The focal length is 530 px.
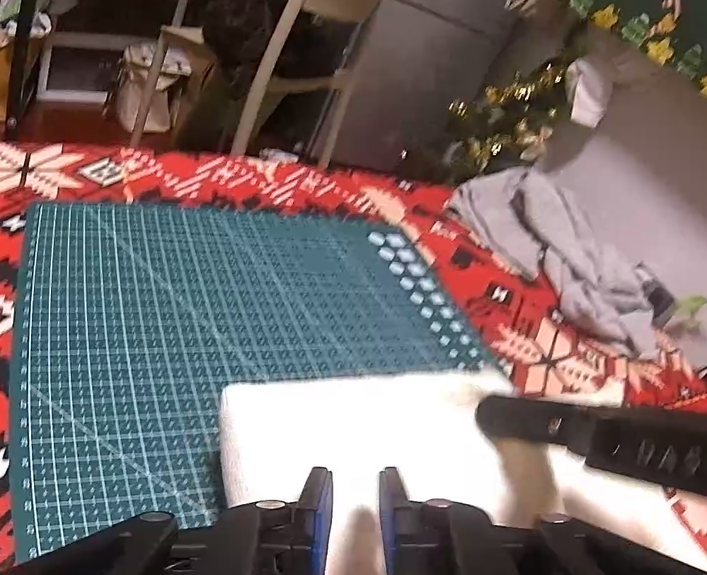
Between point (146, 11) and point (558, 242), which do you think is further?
point (146, 11)

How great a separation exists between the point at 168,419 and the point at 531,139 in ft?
4.83

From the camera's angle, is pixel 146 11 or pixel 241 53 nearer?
pixel 241 53

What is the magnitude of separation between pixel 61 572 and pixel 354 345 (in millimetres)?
249

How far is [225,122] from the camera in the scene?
1343 mm

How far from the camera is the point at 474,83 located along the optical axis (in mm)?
1652

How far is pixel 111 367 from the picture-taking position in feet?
0.75

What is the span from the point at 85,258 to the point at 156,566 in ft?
0.82

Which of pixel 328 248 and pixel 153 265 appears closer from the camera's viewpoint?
pixel 153 265

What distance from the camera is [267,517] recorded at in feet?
0.31

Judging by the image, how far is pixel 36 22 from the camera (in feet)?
3.77

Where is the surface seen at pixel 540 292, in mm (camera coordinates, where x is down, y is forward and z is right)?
(1, 462, 170)

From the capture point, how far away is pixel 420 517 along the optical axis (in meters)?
0.10

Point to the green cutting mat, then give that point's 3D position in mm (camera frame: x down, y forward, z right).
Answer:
[218,324], at (19, 278, -73)

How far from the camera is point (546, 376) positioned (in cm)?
36.1

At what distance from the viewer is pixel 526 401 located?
19.2 cm

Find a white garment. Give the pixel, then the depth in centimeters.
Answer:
[359, 423], 18.8 centimeters

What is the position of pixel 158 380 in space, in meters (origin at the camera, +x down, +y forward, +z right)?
(0.042, 0.233, -0.092)

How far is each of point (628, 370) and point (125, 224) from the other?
1.377 feet
